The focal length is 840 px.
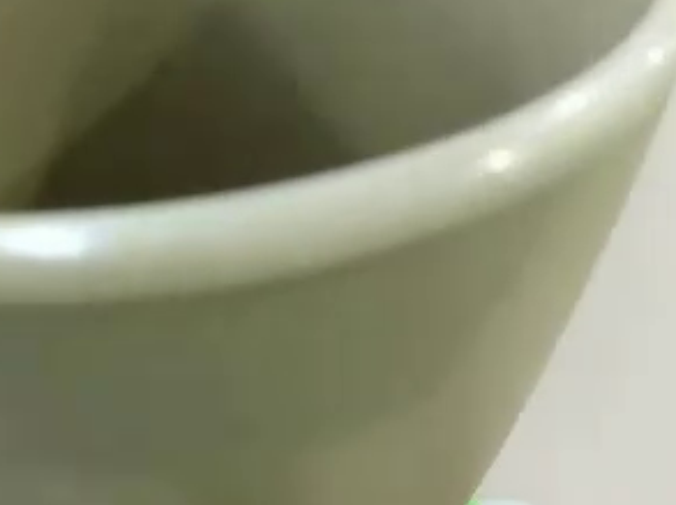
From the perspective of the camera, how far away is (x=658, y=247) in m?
0.32

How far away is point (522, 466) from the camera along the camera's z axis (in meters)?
0.27

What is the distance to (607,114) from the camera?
0.05 metres

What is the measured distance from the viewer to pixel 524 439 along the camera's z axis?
0.28m

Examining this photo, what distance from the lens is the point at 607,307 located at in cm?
30.8

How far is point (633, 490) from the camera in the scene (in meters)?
0.26
